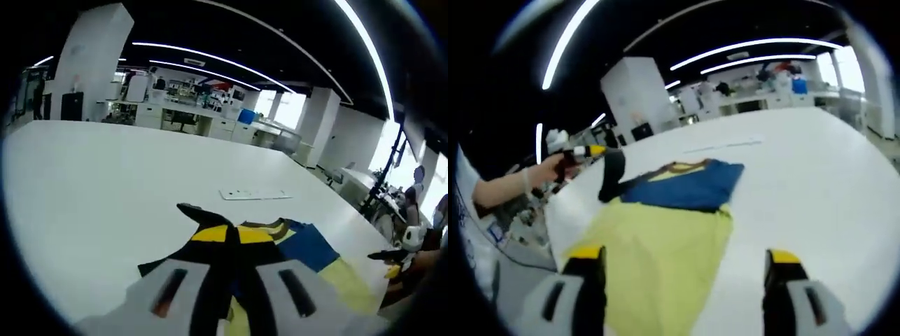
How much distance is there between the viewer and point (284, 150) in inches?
105.68

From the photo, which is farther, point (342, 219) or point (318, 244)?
point (342, 219)

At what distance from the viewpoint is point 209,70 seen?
218.71 inches

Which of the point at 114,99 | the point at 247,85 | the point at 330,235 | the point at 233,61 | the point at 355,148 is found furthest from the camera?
the point at 247,85

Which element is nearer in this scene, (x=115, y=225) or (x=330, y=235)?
(x=115, y=225)

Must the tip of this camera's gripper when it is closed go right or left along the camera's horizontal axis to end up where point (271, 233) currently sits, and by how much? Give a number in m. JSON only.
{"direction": "right", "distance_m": 0.103}

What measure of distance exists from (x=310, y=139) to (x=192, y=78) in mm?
5472

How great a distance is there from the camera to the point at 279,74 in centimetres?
454.7

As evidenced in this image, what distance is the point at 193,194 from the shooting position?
38.8 centimetres

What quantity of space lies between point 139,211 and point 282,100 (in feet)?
22.57

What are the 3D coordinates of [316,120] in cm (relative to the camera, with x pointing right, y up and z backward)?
(262.5, 136.7, -384.9)

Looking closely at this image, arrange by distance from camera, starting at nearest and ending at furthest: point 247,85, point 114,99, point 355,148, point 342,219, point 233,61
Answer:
point 342,219 → point 114,99 → point 355,148 → point 233,61 → point 247,85

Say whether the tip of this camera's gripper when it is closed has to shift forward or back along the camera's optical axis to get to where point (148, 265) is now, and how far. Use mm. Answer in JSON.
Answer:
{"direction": "forward", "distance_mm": 41}

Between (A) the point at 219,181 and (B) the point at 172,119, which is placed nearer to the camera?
(A) the point at 219,181

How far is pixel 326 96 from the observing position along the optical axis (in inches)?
136.93

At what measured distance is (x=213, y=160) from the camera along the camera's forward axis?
2.110 ft

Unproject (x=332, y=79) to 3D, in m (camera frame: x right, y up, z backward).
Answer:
(2.650, 2.239, -2.678)

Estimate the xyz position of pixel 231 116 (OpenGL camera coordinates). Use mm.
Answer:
(11, 820, -2436)

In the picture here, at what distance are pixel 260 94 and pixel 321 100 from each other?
122.39 inches

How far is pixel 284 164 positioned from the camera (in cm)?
90.9

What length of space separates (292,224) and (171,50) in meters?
6.12

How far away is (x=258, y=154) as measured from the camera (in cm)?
93.7

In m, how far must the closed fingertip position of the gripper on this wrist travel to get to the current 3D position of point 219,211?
0.25

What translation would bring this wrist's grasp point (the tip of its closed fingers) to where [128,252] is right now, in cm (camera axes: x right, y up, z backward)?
(-17.2, -9.9, -4.8)

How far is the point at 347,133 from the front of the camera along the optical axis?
383.6cm

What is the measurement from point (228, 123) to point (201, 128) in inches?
24.94

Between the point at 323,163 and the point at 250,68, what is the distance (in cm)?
436.6
